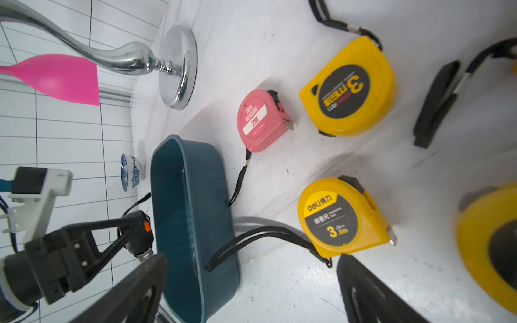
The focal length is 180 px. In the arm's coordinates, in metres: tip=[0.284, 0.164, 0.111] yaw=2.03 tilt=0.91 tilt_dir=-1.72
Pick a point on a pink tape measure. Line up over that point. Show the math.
Pink tape measure: pixel (259, 119)
Where the gripper would land: (318, 231)
Offset right in the image ≈ -0.067 m
Offset up in the image ≈ 0.094 m
Image right, in the arm's axes = (cos(yaw), sin(yaw)) = (cos(2.03), sin(2.03)) = (-0.443, 0.896)
Image up, in the arm's axes = (-sin(yaw), cos(yaw)) = (-0.896, -0.443)
Move = offset right × image right + offset up × image up = -0.067 × (-0.443, 0.896) + 0.094 × (-0.896, -0.443) = (-0.055, -0.102) m
Goal = tip + move = (0.284, 0.164) + (-0.055, -0.102) = (0.229, 0.062) m
Length of the move = √((-0.055)² + (-0.102)²) = 0.116 m
Lined up to begin with (within 0.02 m)? 0.116 ≥ 0.02, so no
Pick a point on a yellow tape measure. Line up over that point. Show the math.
Yellow tape measure: pixel (341, 217)
Where the gripper would land: (318, 231)
Offset right in the image ≈ 0.017 m
Offset up in the image ≈ 0.014 m
Image right, in the arm's axes = (cos(yaw), sin(yaw)) = (cos(2.03), sin(2.03)) = (-0.443, 0.896)
Image up, in the arm's axes = (-sin(yaw), cos(yaw)) = (-0.896, -0.443)
Move = offset right × image right + offset up × image up = 0.017 × (-0.443, 0.896) + 0.014 × (-0.896, -0.443) = (-0.020, 0.009) m
Goal = tip + move = (0.284, 0.164) + (-0.020, 0.009) = (0.264, 0.173) m
Length of the move = √((-0.020)² + 0.009²) = 0.022 m
Lined up to begin with (within 0.02 m)? 0.022 ≥ 0.02, so no
